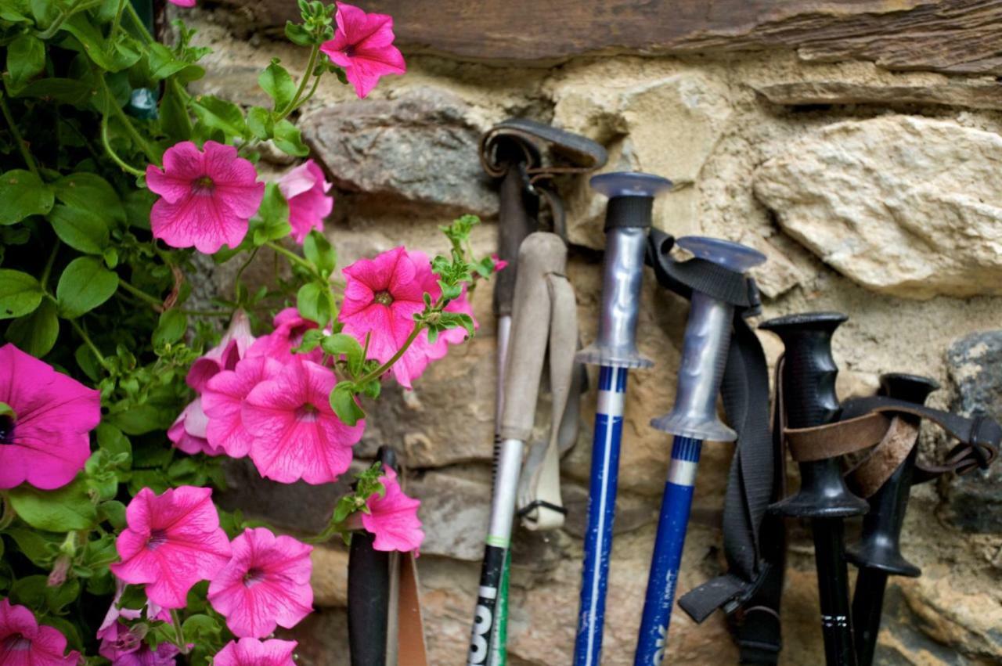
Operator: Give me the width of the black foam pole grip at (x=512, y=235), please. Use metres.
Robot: 0.024
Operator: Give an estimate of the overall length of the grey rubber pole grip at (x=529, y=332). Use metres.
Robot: 0.142
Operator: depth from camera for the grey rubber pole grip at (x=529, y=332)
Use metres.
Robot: 0.969
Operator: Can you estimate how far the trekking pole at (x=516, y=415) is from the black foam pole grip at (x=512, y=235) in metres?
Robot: 0.132
